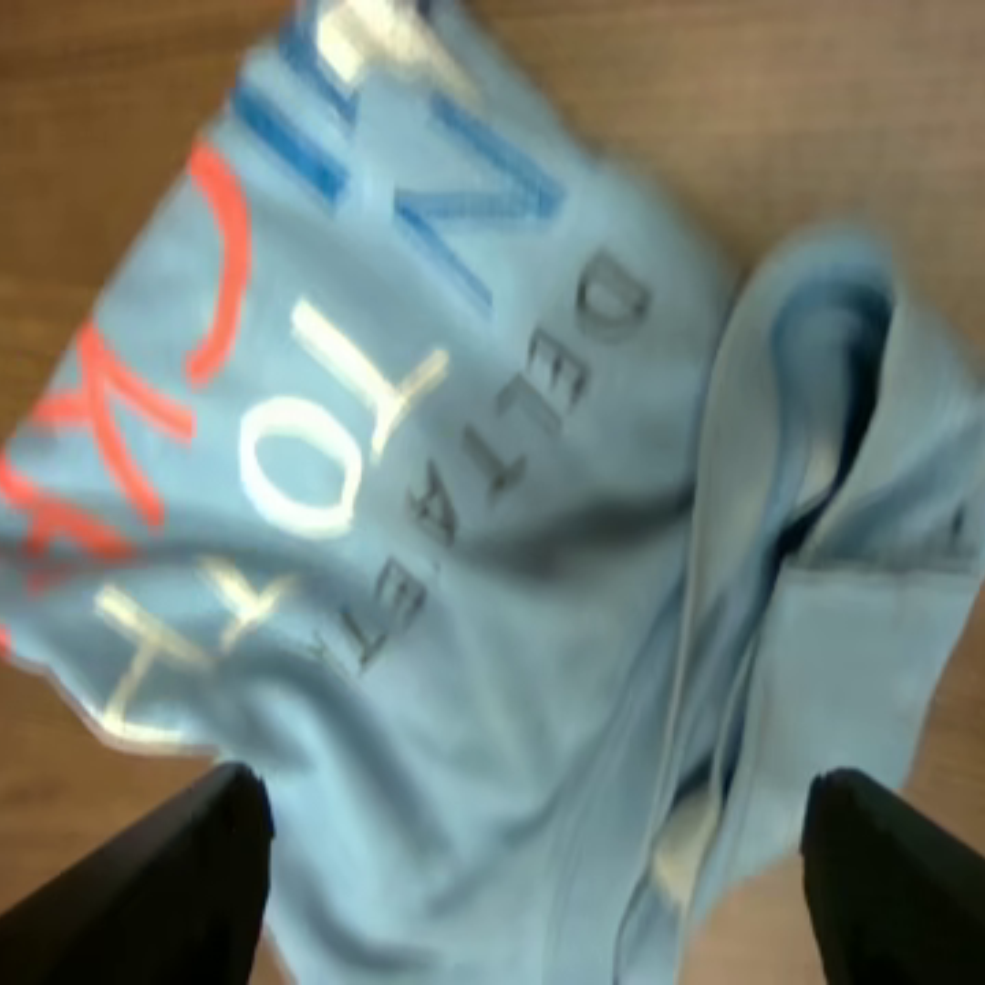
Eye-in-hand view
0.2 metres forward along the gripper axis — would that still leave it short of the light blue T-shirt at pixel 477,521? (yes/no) no
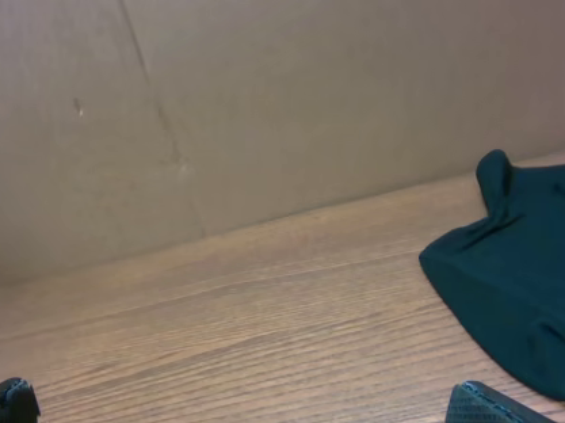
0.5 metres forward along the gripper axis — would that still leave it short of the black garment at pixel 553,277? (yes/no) no
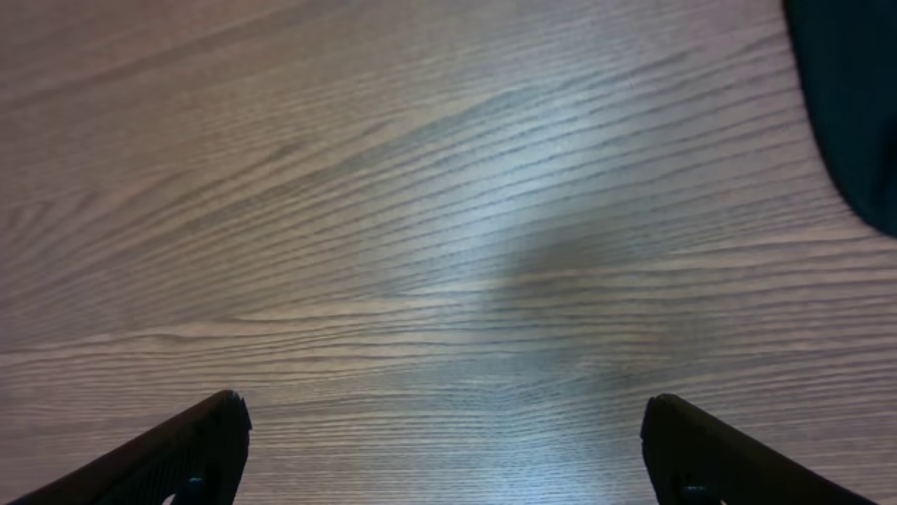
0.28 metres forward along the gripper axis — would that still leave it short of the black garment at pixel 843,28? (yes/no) no
